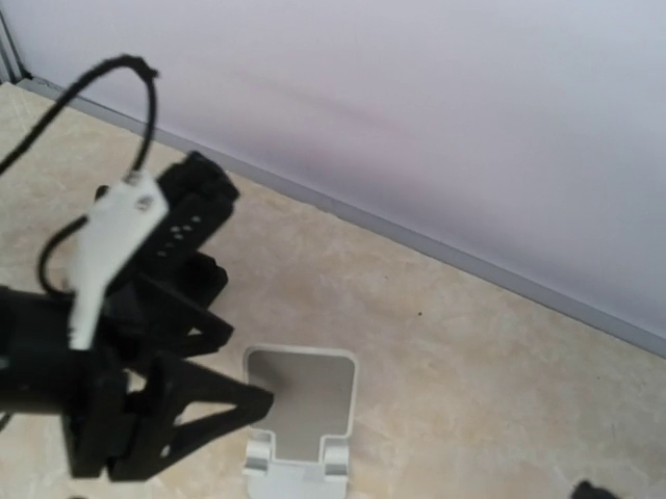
(1) How far is point <328, 405> from me, looking through this camera? Tell me briefly.
Solution: Point <328, 405> has a depth from the camera of 30.4 centimeters.
(2) Could you check if point <528, 175> is closer to the camera than 20 centimeters? (yes/no)
Solution: No
(3) What's the 3D distance point <328, 405> to point <528, 175>? Tell me briefly.
Solution: Taking depth into account, point <328, 405> and point <528, 175> are 24.7 centimeters apart.
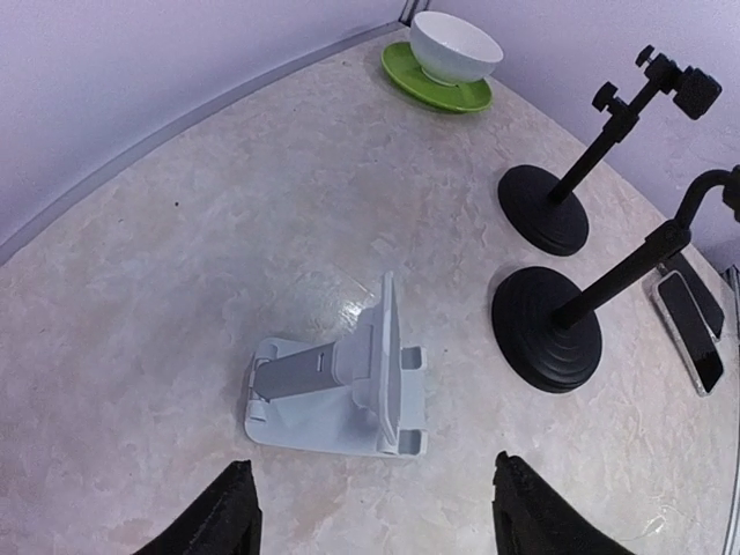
(4) How far is point <629, 433> from me, looking through this camera? Tell me briefly.
Solution: Point <629, 433> has a depth from the camera of 29.7 centimeters.
(5) Could you check if point <679, 294> is closer to the camera than 17 centimeters? (yes/no)
Solution: No
(6) What's the 3D distance point <435, 111> to point <629, 433>? Tell me briefly.
Solution: Taking depth into account, point <435, 111> and point <629, 433> are 39.5 centimeters apart.
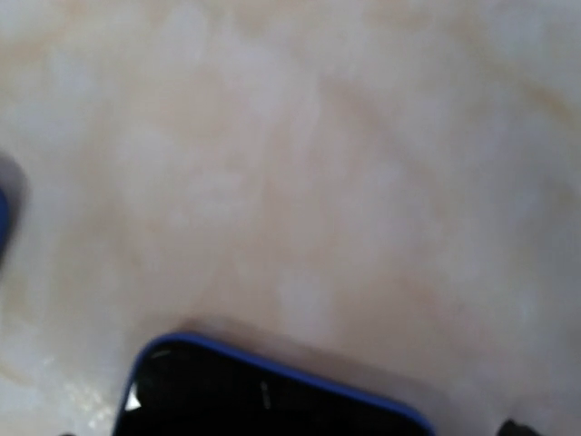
(7) How far is point <31, 349> from me, looking through this camera? Tell me briefly.
Solution: Point <31, 349> has a depth from the camera of 10.9 centimeters.
(8) Could you check if point <34, 33> is closer to the camera than 30 centimeters? (yes/no)
Solution: Yes
(9) What's the 3D distance point <331, 88> to point <31, 349>? Tell me briefly.
Solution: Taking depth into account, point <331, 88> and point <31, 349> are 10.3 centimeters apart.
